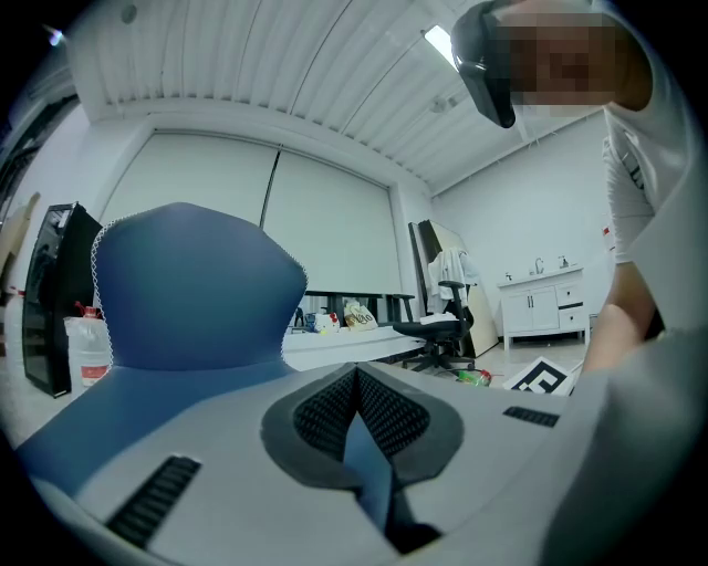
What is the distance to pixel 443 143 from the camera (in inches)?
75.49

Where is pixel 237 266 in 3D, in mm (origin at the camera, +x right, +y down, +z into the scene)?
(-264, -36, 331)

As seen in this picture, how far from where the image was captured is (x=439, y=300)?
153.7cm

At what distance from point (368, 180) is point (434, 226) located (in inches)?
47.86

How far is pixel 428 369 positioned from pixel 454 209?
9.036ft

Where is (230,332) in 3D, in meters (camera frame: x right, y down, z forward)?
(-0.257, 0.102, 0.293)

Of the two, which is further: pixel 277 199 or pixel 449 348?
pixel 449 348

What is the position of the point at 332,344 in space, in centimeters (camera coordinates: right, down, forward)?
(-19.3, 53.4, 139.4)

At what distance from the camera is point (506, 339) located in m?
1.548

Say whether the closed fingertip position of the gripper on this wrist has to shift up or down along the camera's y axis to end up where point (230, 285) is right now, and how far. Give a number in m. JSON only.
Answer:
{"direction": "up", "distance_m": 0.048}

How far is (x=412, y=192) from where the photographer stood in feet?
8.506

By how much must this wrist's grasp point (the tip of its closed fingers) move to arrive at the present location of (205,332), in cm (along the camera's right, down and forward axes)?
(-30.4, 4.4, 14.9)

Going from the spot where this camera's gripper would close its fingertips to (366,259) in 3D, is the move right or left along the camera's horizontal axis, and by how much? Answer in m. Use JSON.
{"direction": "right", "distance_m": 0.139}

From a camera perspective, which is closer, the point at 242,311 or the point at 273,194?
the point at 242,311

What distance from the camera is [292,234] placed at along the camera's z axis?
1.605m

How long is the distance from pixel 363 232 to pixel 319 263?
0.762 m

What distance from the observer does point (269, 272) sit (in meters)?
0.372

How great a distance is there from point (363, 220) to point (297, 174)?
3.353ft

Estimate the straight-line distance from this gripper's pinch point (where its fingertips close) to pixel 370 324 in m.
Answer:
1.684

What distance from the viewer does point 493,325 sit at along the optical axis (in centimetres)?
201.3

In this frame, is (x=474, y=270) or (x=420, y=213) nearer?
(x=474, y=270)

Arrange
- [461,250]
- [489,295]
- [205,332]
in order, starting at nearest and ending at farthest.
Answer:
[205,332] < [461,250] < [489,295]

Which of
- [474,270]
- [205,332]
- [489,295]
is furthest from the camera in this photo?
[489,295]

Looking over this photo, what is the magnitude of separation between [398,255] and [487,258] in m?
1.428

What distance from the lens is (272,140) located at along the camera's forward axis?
1585 millimetres

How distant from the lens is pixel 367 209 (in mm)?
2225

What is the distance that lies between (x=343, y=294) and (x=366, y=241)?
2.526 ft
